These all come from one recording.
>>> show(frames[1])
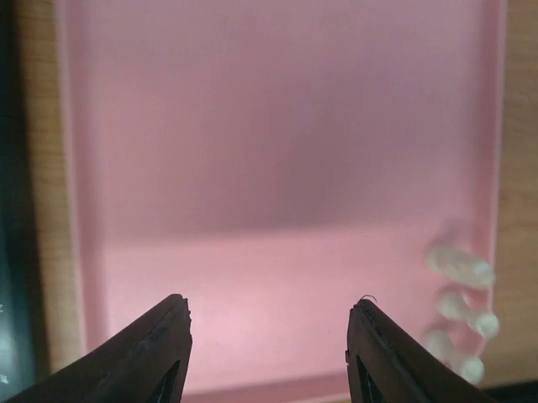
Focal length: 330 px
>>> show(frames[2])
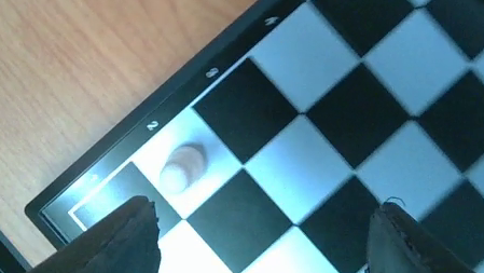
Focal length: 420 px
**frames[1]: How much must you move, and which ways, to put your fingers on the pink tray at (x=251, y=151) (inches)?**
Left: 0.5 in, then up: 0.8 in, then forward: 3.6 in

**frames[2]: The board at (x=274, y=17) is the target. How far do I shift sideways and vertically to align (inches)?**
Right: 0.1 in, then up: 0.7 in

